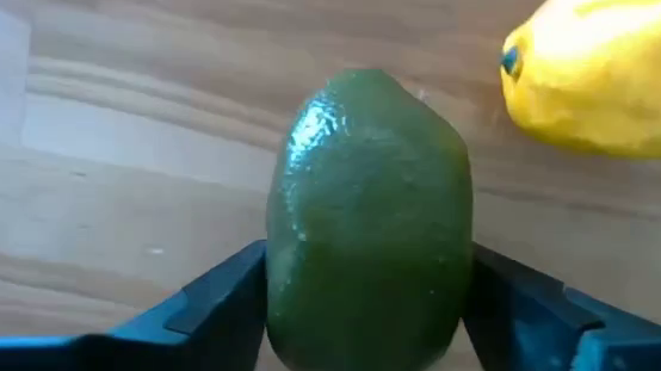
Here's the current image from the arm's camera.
If this photo were flipped horizontally, would the yellow lemon appear on the left or right side of the gripper? Answer: left
From the camera's view, which side of the gripper is the yellow lemon not on, right or left? Answer: left
Tearing strips off a print of this image starting at its top, which of the yellow lemon or the green fruit @ <370, 198> is torn away first? Answer: the yellow lemon
